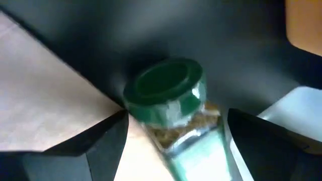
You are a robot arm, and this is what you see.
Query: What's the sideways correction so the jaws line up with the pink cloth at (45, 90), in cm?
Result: 7.4 to the left
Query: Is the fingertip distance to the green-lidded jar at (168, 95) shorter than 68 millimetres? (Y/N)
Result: Y
